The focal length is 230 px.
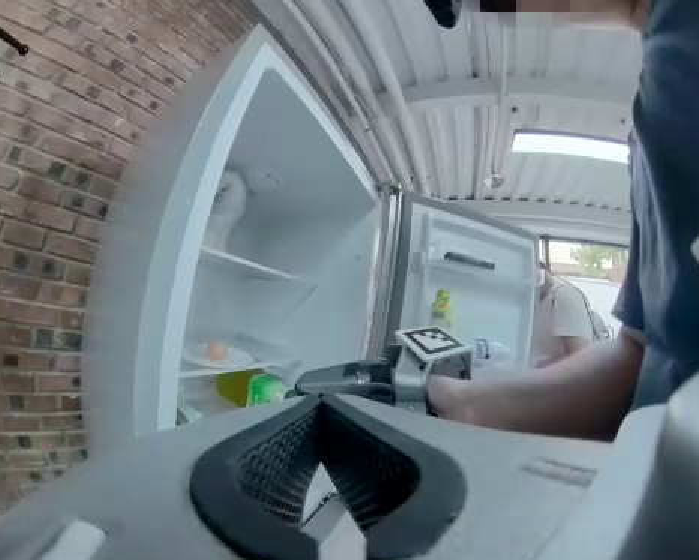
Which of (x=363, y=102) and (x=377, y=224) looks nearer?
(x=377, y=224)

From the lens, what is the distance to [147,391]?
0.131 metres

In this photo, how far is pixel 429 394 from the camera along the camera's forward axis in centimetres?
18.8

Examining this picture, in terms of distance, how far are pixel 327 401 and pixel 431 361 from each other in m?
0.146

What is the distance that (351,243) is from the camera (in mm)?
580

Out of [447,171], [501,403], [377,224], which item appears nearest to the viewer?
[501,403]

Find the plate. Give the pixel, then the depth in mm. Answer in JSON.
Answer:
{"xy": [219, 353], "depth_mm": 388}

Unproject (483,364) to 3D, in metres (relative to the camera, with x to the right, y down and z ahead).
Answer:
(0.322, 0.197, 0.484)

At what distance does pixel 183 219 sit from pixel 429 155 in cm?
262.4

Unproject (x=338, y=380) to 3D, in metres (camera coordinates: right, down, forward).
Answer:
(-0.011, 0.104, 0.220)

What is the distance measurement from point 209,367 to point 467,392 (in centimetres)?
39.2

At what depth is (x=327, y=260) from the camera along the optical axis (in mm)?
600

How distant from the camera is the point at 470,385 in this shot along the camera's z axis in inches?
7.51

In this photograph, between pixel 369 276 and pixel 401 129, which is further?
pixel 401 129

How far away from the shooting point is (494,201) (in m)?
2.764

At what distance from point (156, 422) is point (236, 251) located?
0.609 metres

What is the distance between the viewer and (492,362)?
494mm

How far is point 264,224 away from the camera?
71.9cm
